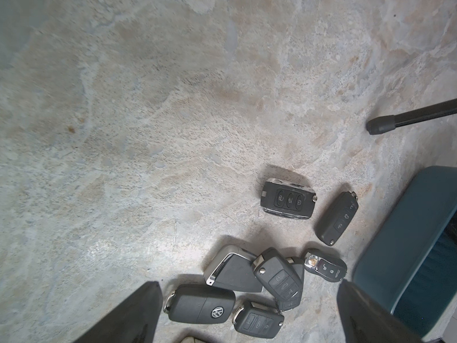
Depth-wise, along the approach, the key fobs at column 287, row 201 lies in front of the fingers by 9 cm.
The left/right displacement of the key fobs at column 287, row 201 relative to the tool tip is 4 cm to the right.
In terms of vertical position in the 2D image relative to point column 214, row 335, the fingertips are further up.
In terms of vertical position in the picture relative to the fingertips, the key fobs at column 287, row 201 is further up.
